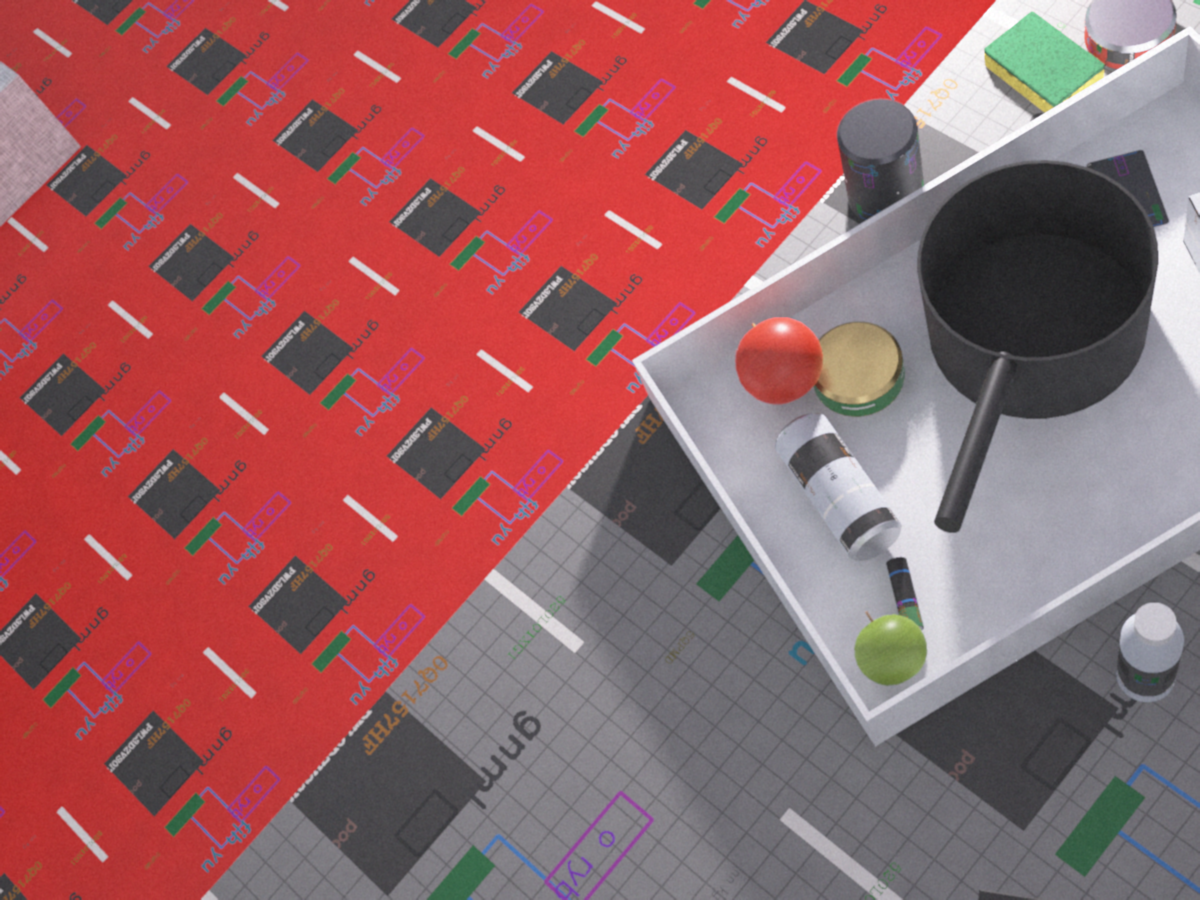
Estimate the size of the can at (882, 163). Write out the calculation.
Physical size ≈ 9.9 cm
Edges: (871, 100), (890, 205)
Apparent size = √((890 − 871)² + (205 − 100)²) = 107 px
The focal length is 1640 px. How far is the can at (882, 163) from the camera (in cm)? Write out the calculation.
Distance = focal length × physical size ÷ apparent size = 1640 × 9.9 ÷ 107 = 151.7 cm
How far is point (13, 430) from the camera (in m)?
2.879
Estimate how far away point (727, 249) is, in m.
2.687
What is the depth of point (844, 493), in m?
1.413
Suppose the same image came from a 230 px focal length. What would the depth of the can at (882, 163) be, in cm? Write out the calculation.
Distance = focal length × physical size ÷ apparent size = 230 × 9.9 ÷ 107 = 21.3 cm
